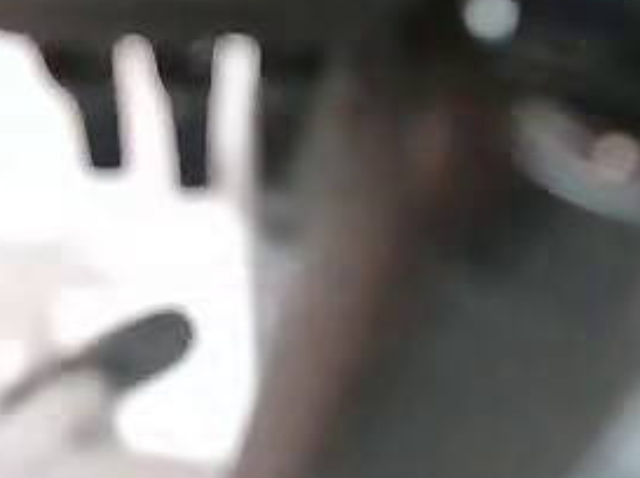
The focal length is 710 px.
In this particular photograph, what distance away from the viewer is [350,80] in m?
0.071

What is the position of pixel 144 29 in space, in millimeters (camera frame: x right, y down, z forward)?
(-17, -20, 68)

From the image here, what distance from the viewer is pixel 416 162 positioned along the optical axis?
0.203ft

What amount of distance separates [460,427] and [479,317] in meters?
0.014

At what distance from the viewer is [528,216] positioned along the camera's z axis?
5.6 cm

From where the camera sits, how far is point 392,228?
0.213 feet

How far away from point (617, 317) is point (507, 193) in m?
0.013

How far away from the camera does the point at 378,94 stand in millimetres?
66

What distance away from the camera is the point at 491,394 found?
2.59 inches

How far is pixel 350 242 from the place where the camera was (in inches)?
2.76

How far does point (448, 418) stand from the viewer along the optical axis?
69 mm

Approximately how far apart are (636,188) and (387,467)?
39mm

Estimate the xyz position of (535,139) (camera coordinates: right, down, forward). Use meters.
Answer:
(0.016, -0.007, 0.054)

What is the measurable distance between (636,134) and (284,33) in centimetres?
3.1

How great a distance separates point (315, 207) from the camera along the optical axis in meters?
0.075

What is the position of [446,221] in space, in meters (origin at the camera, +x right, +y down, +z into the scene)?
(0.010, -0.001, 0.060)

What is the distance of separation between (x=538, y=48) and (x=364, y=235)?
0.022m

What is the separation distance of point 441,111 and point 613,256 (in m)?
0.017
